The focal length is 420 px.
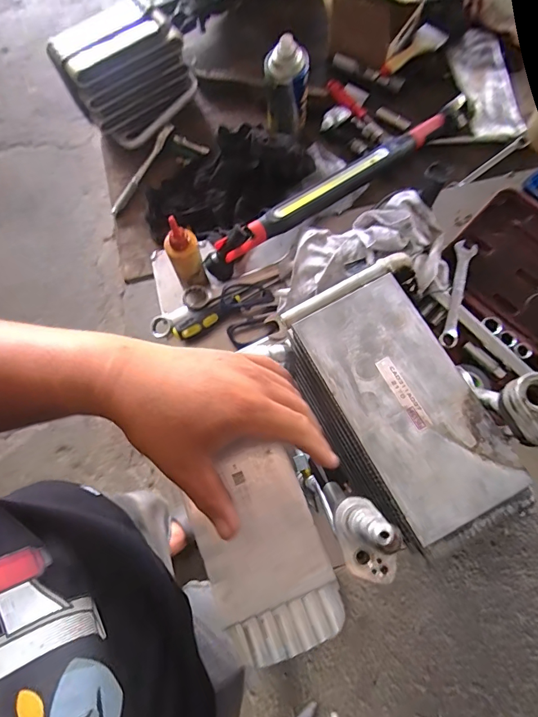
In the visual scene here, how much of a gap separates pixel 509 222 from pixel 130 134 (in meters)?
0.67

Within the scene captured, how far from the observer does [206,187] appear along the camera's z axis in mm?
694

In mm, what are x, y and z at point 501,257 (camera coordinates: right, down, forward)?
(339, -147, 608)

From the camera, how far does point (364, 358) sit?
0.35m

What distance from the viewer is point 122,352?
11.16 inches

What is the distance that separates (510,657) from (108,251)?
178.7 centimetres

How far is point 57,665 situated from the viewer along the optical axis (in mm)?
224

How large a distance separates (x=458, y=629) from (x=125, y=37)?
1.54 m

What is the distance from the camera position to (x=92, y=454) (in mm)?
1326

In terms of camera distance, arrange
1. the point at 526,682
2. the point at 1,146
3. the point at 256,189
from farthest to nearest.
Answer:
the point at 1,146 → the point at 526,682 → the point at 256,189

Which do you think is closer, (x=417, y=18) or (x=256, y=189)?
(x=256, y=189)

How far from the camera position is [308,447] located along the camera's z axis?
0.30 meters

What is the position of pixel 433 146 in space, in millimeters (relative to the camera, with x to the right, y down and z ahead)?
(286, -369, 725)

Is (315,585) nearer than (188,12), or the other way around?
(315,585)

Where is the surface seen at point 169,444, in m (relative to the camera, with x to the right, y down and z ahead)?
(-0.065, 0.056, 0.273)

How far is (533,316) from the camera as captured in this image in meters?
0.59

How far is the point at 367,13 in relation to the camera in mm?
713

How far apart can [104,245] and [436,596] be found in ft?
5.18

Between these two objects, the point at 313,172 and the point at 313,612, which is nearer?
the point at 313,612

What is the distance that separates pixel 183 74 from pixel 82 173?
3.409 feet

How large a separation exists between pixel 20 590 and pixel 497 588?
4.331 feet

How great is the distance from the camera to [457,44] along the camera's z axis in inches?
29.92

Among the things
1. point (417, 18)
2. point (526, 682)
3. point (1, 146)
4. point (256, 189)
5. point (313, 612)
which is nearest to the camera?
point (313, 612)
